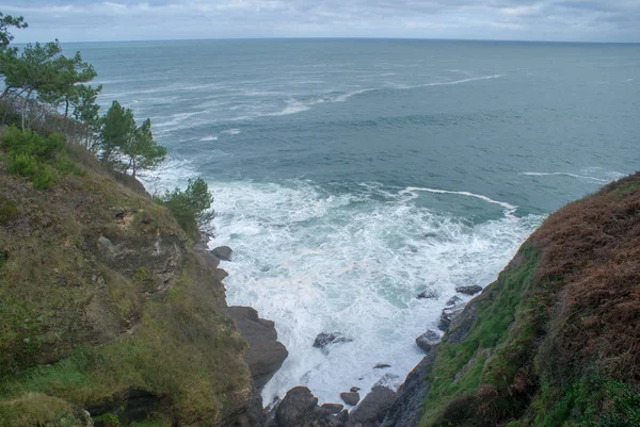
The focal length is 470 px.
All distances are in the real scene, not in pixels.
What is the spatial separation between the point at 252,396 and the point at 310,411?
12.0 feet

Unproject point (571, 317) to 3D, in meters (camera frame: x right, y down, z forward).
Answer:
(8.65, 3.60, 16.30)

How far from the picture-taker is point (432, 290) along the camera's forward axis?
37781 millimetres

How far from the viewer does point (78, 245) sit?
70.5ft

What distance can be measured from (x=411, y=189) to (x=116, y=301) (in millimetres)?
42918

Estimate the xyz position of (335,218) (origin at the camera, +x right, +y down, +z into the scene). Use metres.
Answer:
(1.64, 0.56, 50.12)

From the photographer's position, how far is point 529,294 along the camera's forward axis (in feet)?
67.3

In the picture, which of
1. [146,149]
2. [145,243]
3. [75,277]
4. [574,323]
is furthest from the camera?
[146,149]

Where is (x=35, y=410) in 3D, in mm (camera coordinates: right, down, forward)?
(-9109, 6323, 15164)

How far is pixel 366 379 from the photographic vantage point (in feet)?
98.9

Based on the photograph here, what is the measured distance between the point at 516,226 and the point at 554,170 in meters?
20.3

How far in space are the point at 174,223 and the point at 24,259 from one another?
8.88 metres

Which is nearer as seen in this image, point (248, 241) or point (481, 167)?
point (248, 241)

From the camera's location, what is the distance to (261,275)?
40.3 m

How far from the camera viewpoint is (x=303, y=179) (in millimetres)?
61344

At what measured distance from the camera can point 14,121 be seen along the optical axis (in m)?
31.2

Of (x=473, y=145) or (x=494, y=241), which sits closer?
(x=494, y=241)

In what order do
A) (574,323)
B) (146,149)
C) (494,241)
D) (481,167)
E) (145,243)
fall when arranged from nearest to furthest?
(574,323) → (145,243) → (146,149) → (494,241) → (481,167)

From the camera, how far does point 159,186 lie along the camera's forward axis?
185ft

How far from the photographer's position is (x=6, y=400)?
1586 centimetres

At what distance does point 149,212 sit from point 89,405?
1038cm

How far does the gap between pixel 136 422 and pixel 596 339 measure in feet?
57.8

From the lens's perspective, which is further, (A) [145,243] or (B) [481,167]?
(B) [481,167]
